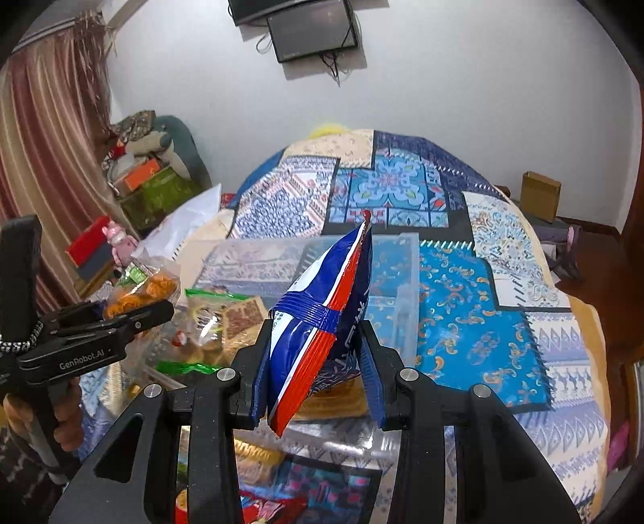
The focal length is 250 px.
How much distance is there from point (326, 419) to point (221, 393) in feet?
0.43

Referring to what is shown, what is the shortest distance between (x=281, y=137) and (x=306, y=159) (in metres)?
0.97

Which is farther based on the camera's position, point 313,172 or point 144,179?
point 144,179

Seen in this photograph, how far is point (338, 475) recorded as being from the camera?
0.13 metres

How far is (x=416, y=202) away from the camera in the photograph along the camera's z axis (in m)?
0.36

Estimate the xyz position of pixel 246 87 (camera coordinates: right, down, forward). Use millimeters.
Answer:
(-372, -988, 1072)

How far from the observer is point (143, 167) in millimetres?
1165

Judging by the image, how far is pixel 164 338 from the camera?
0.577 feet

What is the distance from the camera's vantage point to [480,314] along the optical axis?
0.20 meters

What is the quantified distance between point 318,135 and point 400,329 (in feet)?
4.07

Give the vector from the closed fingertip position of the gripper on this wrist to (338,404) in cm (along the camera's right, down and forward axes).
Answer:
(1.5, 5.6, 2.2)

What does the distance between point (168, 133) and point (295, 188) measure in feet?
4.62

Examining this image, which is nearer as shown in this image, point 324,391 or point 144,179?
point 324,391

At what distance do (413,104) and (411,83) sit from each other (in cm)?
10.9

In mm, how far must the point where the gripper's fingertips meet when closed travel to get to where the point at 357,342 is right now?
28

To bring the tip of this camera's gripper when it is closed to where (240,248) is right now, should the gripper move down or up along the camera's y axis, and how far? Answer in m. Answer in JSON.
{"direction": "up", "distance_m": 0.066}

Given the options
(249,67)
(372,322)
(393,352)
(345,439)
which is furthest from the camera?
(249,67)

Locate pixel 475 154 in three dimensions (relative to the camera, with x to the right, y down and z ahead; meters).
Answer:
(0.824, -0.575, 0.982)

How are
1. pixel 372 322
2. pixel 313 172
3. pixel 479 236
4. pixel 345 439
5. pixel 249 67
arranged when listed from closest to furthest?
1. pixel 345 439
2. pixel 372 322
3. pixel 479 236
4. pixel 313 172
5. pixel 249 67

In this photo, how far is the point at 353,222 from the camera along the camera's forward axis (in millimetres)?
377

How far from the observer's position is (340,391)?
153 mm

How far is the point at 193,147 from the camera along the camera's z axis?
1.34 m

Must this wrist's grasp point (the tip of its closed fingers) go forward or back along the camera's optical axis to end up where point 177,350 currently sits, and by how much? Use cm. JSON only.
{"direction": "forward", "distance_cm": 4.5}

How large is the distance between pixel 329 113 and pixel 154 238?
3.346 feet

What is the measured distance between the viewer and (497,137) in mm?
866

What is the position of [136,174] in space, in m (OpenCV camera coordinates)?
(-1.057, -0.552, 1.126)

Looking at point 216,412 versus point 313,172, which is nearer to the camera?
point 216,412
